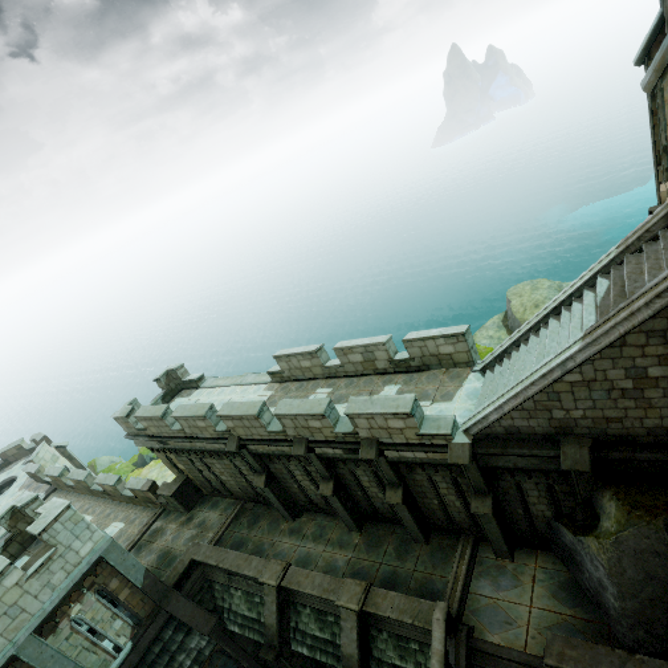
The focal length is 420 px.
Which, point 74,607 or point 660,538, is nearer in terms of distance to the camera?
point 660,538

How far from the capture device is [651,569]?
8.57 metres

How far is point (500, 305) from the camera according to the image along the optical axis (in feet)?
237

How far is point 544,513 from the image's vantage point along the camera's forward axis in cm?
1148

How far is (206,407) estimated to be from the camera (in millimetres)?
17022

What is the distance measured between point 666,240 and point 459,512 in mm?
9599

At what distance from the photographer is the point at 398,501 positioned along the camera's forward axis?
1327 centimetres

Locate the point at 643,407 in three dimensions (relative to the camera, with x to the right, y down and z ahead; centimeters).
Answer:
(637, 152, 820)

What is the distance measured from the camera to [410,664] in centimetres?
1229

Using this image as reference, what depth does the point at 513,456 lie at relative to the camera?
1043cm

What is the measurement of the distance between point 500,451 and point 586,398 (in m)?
2.57

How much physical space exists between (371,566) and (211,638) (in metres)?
7.60

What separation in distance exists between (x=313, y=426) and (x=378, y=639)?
7.02m

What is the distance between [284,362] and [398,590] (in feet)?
31.3

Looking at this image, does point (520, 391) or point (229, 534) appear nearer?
point (520, 391)

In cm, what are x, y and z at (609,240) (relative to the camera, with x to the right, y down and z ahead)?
(4467, -1498, 6598)

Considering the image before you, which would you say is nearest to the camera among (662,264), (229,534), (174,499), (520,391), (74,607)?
(662,264)

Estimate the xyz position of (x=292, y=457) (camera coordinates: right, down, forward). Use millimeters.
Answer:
(-1521, 4750, 16119)

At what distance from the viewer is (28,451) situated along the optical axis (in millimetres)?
39703

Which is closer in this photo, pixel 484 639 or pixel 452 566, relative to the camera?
pixel 484 639

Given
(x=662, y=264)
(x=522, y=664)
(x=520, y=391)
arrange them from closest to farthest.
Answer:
(x=662, y=264), (x=520, y=391), (x=522, y=664)

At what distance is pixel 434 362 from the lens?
47.0 ft

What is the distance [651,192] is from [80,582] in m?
85.3
